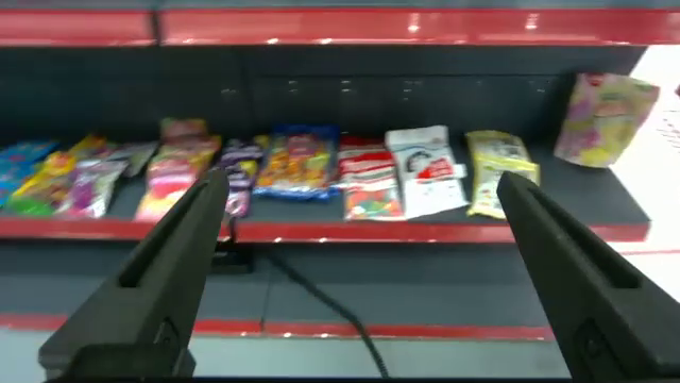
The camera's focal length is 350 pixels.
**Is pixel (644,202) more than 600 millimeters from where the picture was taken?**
Yes.

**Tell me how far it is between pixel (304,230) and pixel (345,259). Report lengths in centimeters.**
approx 40.7 centimeters

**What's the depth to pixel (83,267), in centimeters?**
Depth: 107.8 centimeters.

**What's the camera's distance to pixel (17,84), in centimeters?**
Maybe 81.3 centimeters.

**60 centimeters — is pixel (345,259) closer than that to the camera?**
No.

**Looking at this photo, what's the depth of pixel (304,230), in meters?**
Estimated at 0.703 meters.

